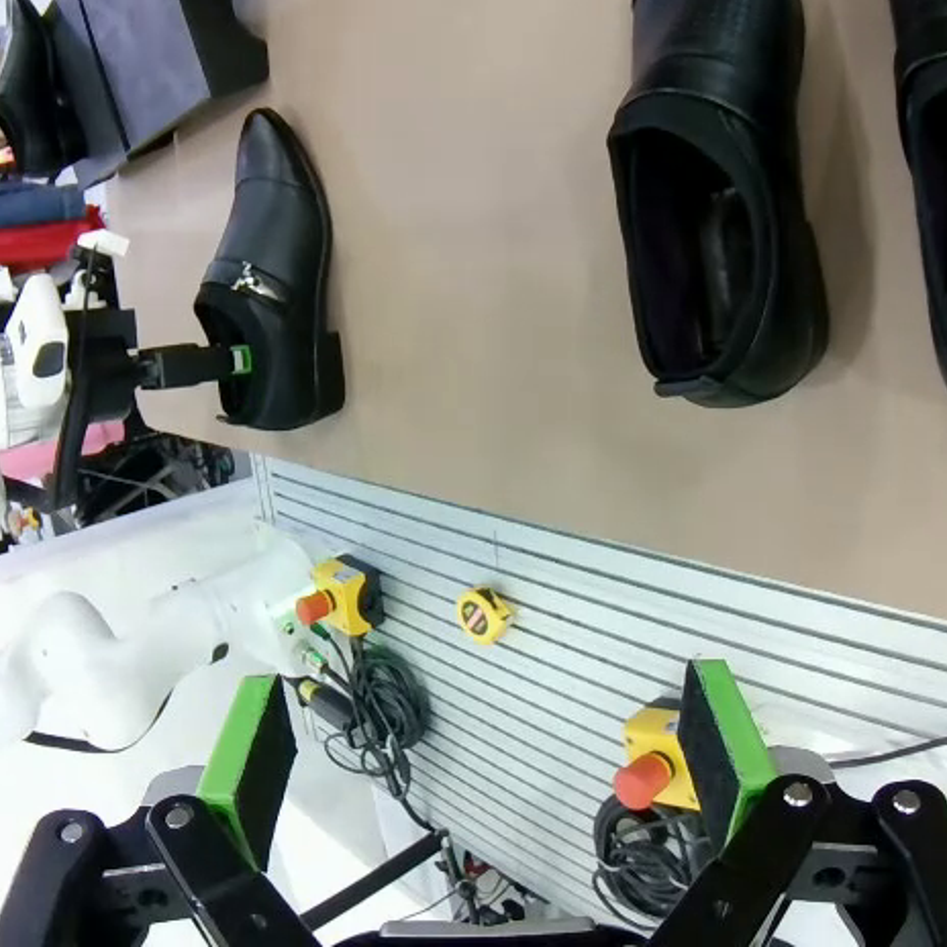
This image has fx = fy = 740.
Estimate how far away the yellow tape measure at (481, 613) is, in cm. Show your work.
Actual size ≈ 5.9 cm
Opposite edges: (462, 594), (501, 633)
Size in pixels = √((501 - 462)² + (633 - 594)²) = 55 px
Distance from the camera = focal length · actual size / size in pixels = 740 · 5.9 / 55 = 79.4 cm
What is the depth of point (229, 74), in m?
0.556
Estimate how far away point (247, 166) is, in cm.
56.7
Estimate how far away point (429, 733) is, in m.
0.949
